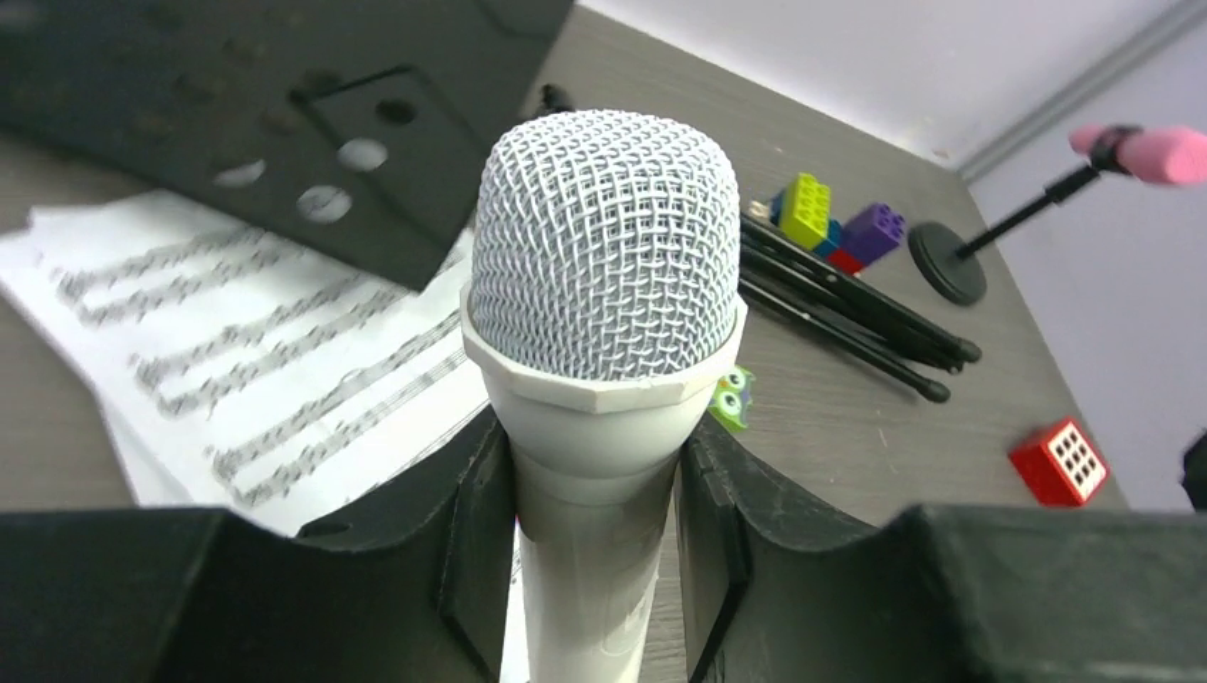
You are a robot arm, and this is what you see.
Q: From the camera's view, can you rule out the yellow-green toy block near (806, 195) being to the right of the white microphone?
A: No.
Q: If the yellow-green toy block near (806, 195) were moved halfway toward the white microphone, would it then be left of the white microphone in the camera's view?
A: No.
